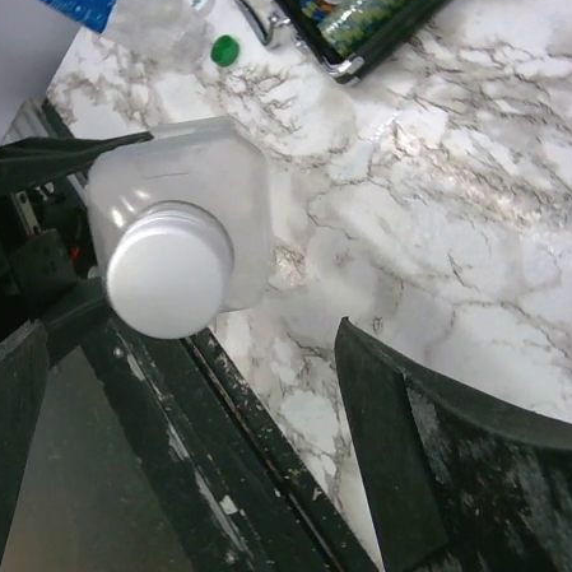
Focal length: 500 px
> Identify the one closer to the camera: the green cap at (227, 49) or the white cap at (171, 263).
white cap
